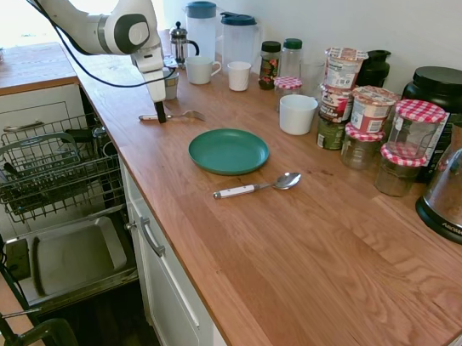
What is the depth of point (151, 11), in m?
0.796
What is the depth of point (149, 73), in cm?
81.5
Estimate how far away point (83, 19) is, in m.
0.751
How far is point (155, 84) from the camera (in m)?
0.819
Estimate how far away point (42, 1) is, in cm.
61.7
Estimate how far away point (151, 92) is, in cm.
82.6
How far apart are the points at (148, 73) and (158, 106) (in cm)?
11.3
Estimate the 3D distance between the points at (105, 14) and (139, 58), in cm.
12.6
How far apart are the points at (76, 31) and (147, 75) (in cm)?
18.4
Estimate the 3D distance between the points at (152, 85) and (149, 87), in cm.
0.9
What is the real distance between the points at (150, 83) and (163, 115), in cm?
13.0
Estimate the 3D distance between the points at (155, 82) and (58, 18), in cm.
24.8
